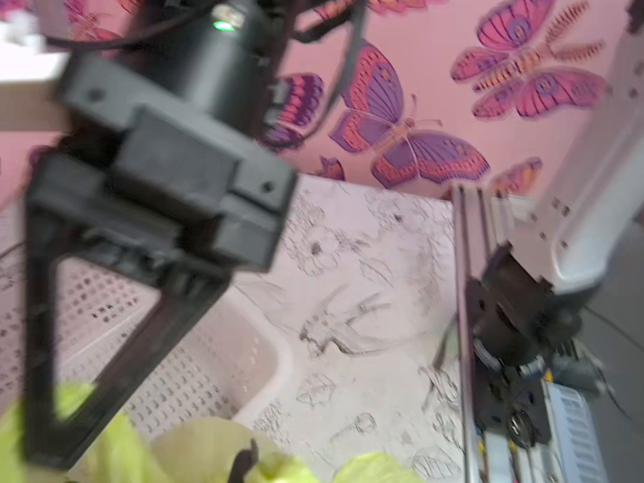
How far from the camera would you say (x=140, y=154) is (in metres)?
0.09

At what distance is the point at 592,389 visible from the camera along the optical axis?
50.7 centimetres

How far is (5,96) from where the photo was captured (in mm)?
99

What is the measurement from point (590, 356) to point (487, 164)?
31.6 centimetres

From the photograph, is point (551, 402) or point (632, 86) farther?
point (551, 402)

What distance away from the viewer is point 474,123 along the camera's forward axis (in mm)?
686

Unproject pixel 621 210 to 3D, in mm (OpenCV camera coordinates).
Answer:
(227, -22, 354)

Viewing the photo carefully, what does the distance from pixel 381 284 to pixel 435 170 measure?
261 millimetres

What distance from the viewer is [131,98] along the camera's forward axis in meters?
0.09

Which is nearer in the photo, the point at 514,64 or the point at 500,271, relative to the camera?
the point at 500,271

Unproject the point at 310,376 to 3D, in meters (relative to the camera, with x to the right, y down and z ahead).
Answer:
(-0.017, 0.148, 0.480)

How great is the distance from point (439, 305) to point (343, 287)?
12.7 cm

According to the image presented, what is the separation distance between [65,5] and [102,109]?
76.5 centimetres

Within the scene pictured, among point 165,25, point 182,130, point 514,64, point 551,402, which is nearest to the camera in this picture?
point 182,130

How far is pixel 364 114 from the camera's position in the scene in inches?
27.62

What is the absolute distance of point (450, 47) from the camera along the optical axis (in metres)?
0.62

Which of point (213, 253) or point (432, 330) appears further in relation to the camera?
point (432, 330)

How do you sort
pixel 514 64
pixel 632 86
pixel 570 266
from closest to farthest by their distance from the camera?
pixel 632 86, pixel 570 266, pixel 514 64

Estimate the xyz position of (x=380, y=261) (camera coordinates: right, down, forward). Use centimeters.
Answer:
(8.1, 2.7, 62.2)

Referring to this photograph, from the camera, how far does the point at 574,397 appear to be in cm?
49.7

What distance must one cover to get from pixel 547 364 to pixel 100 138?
1.790 ft

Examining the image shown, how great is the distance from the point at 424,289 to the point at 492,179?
26.7cm

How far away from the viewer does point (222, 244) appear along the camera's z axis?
10.4 cm
